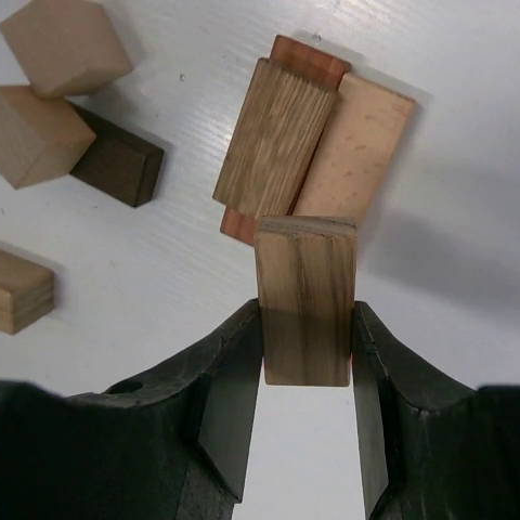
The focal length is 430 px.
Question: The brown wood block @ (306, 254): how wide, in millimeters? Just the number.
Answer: 29

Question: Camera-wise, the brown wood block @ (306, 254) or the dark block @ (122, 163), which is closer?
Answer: brown wood block

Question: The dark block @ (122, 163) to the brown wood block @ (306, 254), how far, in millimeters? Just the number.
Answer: 121

